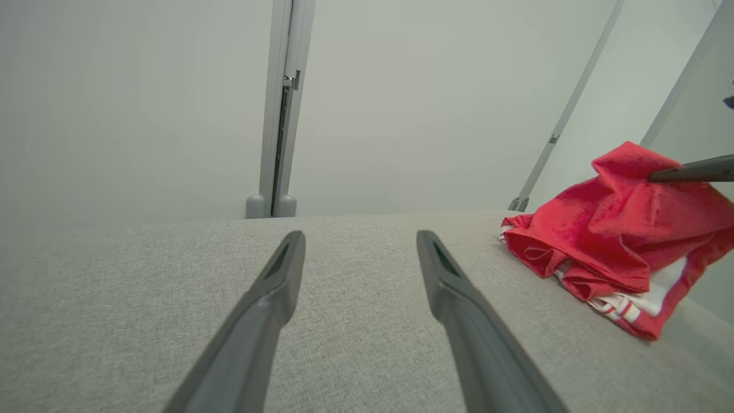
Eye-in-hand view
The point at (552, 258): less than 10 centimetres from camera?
No
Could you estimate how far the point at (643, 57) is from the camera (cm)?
I'd say 74.0 centimetres.
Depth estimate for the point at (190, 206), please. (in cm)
Its depth is about 57.2 centimetres.
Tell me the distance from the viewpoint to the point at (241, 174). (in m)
It's 0.591 metres away.
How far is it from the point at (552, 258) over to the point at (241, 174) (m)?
roughly 0.559 metres
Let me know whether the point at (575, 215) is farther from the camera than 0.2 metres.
Yes
